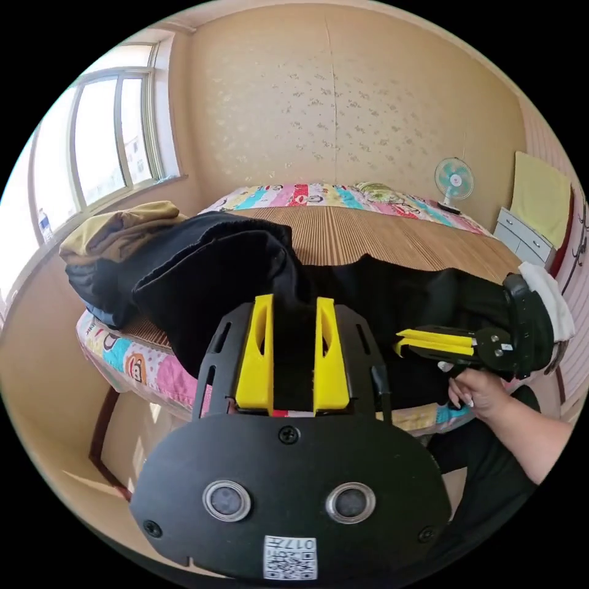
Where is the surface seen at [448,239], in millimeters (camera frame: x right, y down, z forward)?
(841, -338, 706)

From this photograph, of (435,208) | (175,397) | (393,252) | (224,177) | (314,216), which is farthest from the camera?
(224,177)

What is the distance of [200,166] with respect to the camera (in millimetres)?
1568

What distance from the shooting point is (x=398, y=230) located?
0.746 m

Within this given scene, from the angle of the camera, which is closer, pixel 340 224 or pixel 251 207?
pixel 340 224

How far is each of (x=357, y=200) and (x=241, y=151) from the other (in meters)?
1.444

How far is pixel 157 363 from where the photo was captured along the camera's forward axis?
298 millimetres

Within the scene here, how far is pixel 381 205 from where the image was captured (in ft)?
3.755

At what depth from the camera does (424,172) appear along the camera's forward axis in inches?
50.97

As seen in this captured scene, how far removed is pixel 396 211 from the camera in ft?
3.432

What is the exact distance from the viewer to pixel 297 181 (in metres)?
1.676

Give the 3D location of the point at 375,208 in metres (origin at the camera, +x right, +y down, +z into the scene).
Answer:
(0.552, -0.647, 1.055)

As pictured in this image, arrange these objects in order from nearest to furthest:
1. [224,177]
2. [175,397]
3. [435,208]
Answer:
[175,397] < [435,208] < [224,177]

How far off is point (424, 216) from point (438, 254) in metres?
0.661

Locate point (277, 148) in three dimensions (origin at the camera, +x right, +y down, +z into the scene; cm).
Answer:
(-22.6, -163.6, 142.5)

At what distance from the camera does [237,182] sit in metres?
1.733

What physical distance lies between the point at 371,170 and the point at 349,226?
137.6cm

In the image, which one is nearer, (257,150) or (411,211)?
(411,211)

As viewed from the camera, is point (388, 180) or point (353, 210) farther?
point (388, 180)

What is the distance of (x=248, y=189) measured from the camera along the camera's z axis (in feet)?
5.368

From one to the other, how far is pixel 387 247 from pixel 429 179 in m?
1.809

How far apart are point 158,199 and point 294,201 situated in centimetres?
132.0

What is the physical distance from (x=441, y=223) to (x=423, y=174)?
1018mm
